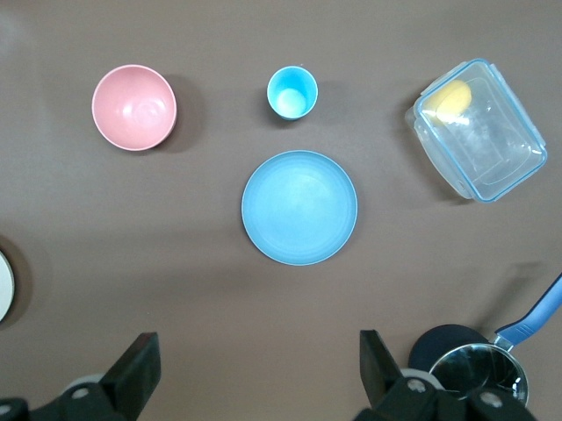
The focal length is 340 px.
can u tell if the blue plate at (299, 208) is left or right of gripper right
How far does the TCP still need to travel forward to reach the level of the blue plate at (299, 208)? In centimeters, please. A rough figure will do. 44
